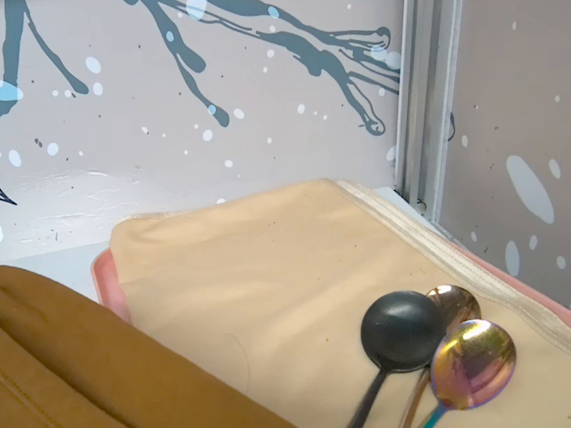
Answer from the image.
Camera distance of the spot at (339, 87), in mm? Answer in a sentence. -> In this image, the depth of the spot at (339, 87) is roughly 527 millimetres.
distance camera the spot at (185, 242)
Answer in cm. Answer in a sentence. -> The range from the camera to the spot at (185, 242) is 42.8 centimetres.
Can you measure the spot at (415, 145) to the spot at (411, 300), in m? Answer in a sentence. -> Between the spot at (415, 145) and the spot at (411, 300), the distance is 0.259 metres.
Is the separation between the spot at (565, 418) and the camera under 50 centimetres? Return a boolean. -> true
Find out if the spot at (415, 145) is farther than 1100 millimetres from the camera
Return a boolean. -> false
